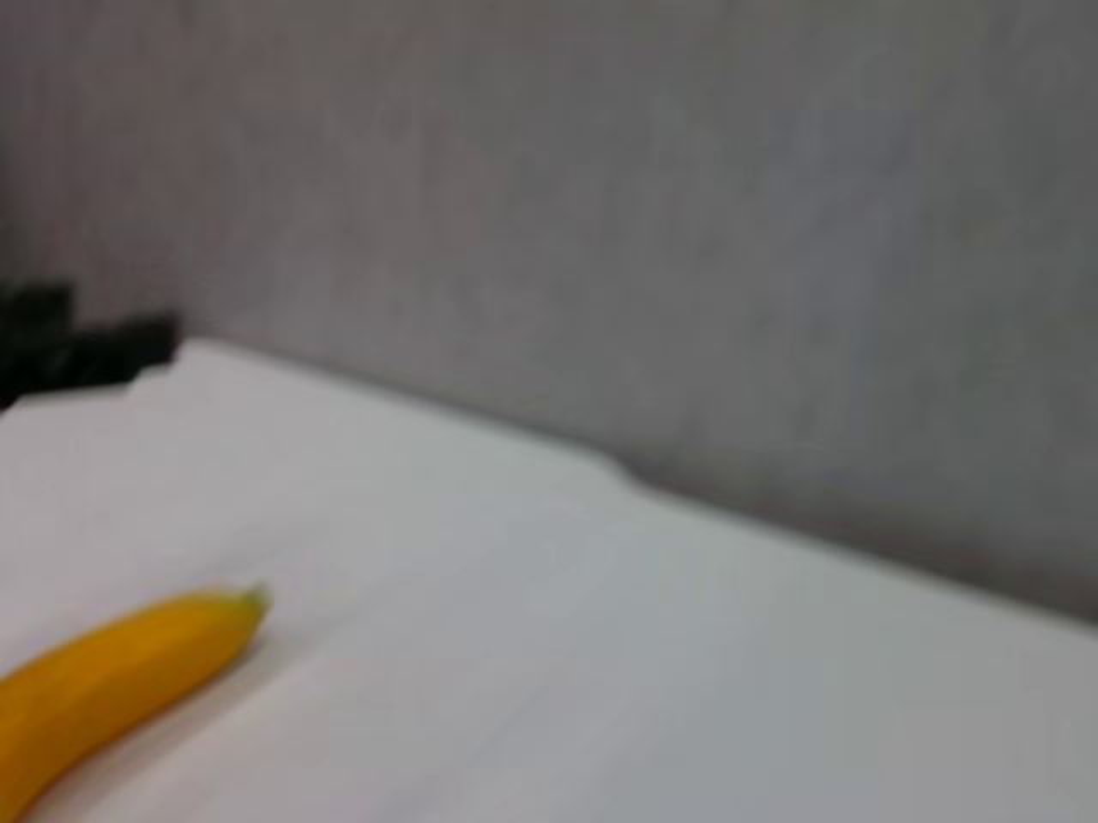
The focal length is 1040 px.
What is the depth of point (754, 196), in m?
0.543
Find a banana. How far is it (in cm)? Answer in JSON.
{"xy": [96, 686], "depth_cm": 41.8}
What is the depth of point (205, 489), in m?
0.621
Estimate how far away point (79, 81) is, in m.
0.869
